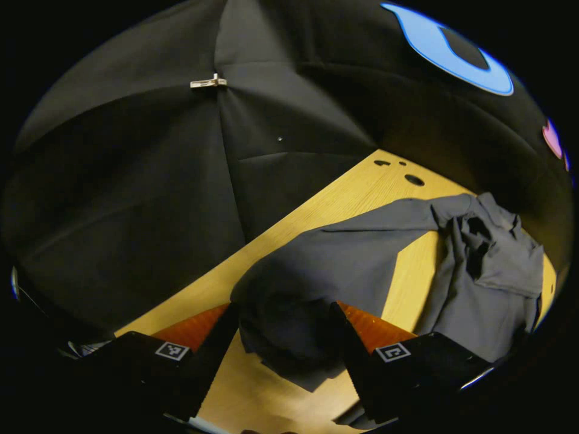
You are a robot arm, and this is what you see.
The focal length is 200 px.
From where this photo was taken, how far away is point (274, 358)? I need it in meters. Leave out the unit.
0.122
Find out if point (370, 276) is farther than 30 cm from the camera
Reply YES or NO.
NO.
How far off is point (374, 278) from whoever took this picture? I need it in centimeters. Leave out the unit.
18.9
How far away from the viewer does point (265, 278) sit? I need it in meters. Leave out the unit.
0.184
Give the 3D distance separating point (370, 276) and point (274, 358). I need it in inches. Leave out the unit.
5.4
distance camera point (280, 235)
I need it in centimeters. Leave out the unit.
24.6
